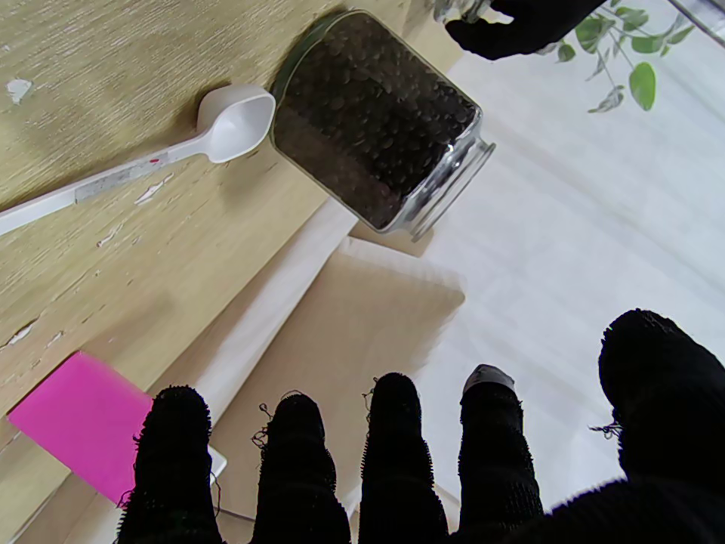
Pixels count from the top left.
depth reading for the spot at (385, 41): 268 millimetres.
the spot at (246, 276) observed depth: 589 millimetres.
camera depth of the spot at (158, 49): 177 millimetres.
range to the spot at (143, 369): 481 millimetres.
estimated depth of the spot at (640, 302): 694 millimetres.
viewer distance to the spot at (384, 217): 293 millimetres.
